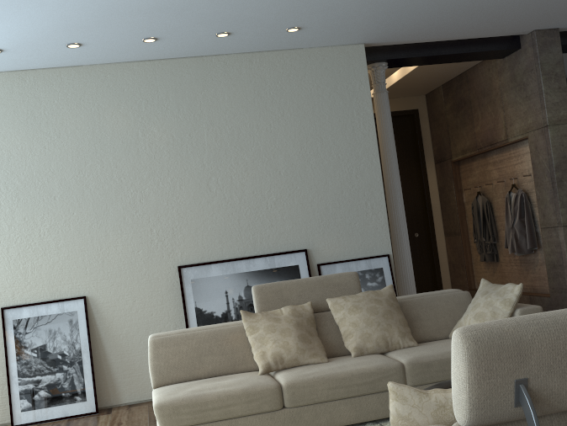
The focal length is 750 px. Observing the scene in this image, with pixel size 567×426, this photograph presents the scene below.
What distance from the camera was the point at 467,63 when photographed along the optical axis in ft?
28.3

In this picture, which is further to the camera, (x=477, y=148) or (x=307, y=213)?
(x=477, y=148)

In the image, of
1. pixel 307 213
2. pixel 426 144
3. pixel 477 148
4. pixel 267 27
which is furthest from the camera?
pixel 426 144

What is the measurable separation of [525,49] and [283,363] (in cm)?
458

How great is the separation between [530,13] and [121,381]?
492 centimetres

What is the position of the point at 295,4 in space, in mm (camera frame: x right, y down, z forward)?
(93, -1579, 5686)

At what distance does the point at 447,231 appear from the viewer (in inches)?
397

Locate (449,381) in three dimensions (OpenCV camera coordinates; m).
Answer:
(0.89, 0.90, 3.96)

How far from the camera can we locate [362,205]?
699 centimetres

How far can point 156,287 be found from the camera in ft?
21.6

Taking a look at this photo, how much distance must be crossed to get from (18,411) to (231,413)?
257 centimetres

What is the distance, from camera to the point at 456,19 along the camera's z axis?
6692mm

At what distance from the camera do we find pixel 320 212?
22.7ft

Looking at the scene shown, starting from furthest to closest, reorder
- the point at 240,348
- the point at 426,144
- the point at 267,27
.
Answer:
the point at 426,144 > the point at 267,27 > the point at 240,348

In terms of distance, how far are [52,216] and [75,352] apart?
3.87 feet

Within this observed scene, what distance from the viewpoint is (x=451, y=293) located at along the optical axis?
5483mm

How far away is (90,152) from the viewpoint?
6.56 metres

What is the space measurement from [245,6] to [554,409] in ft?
14.2

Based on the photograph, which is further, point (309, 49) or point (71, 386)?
point (309, 49)

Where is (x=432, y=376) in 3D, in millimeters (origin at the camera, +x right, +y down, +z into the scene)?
(944, 1035, 4693)

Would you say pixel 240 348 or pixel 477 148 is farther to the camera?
pixel 477 148

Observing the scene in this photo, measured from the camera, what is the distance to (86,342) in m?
6.37

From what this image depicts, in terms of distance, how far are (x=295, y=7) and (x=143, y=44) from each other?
1.34 meters
